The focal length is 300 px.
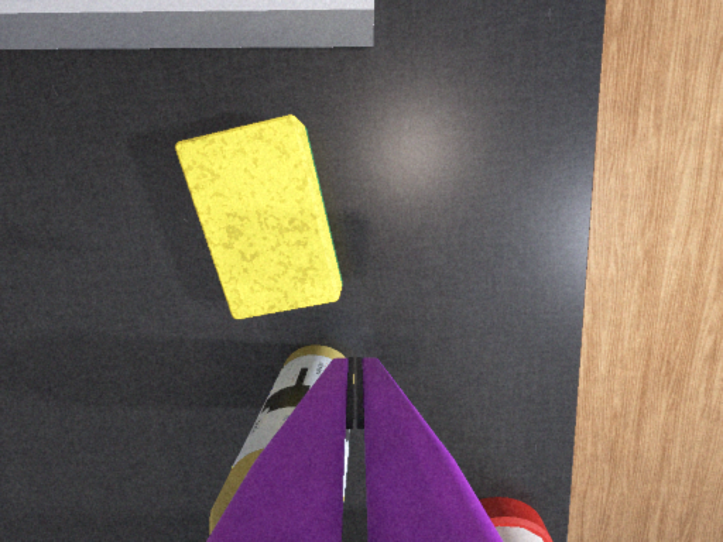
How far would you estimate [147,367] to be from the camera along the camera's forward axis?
0.819ft

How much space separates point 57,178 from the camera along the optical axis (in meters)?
0.21

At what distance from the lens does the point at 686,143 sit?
3.341 feet

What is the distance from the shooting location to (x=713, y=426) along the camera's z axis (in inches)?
50.99

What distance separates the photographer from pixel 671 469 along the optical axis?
135.8 centimetres

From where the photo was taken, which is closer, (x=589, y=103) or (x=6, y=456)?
(x=589, y=103)

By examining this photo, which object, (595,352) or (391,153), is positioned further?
(595,352)

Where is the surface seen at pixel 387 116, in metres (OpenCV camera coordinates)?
(0.017, -0.099, 0.196)

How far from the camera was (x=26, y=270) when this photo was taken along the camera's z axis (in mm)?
231

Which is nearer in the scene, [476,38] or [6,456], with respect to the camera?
[476,38]

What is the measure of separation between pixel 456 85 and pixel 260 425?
0.23 metres

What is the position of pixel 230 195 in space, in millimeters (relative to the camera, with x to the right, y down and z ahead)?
(-78, -45, 182)

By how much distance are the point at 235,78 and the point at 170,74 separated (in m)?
0.04

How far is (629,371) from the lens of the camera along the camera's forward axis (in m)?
1.24

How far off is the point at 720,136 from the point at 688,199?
0.21m

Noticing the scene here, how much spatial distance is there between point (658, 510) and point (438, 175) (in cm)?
215.3

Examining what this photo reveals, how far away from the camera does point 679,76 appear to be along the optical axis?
97.0 cm
